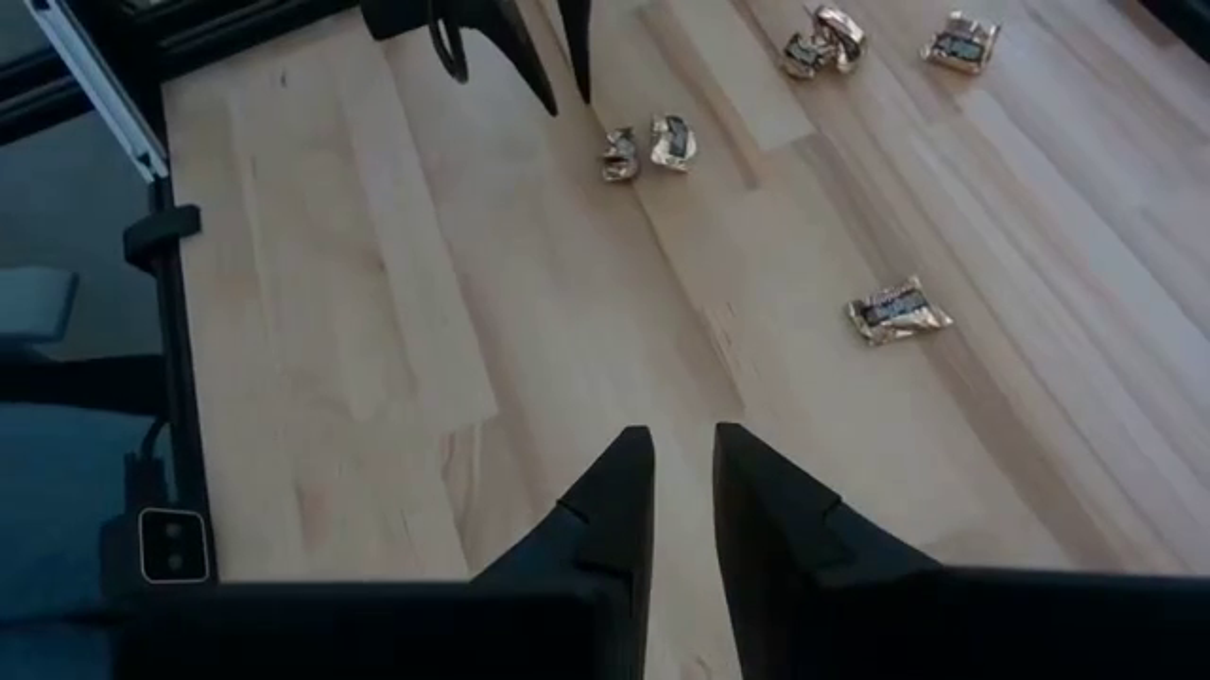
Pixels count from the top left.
Input: Where should a robot be, left or right of the gold wrapper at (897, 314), to push it away from the side edge of the picture it's nearest?
Output: right
Input: With col = int(2 * x / width), which index would the gold wrapper get, column 0 or column 1?
Output: column 1
Input: Is the claim 'the gold foil candy at (959, 48) is not on the left side of the photo' correct?
Output: yes
